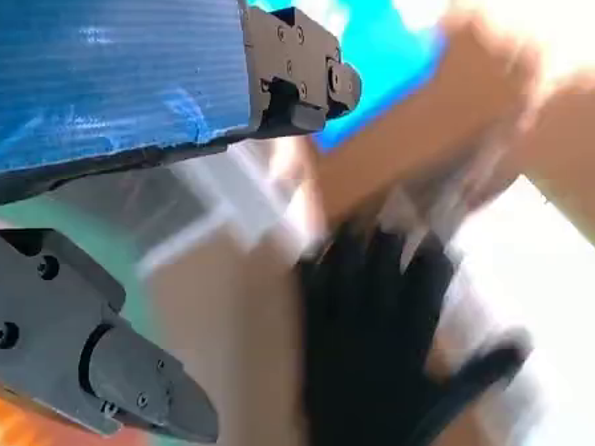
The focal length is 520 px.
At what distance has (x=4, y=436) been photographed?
0.867ft

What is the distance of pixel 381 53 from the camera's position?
48.07 inches

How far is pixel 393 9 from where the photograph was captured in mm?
1195

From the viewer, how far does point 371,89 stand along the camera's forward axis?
124.1cm

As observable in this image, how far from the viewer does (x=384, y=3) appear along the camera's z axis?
118.5 centimetres

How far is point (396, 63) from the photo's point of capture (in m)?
1.235

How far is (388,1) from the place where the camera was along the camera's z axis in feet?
3.891
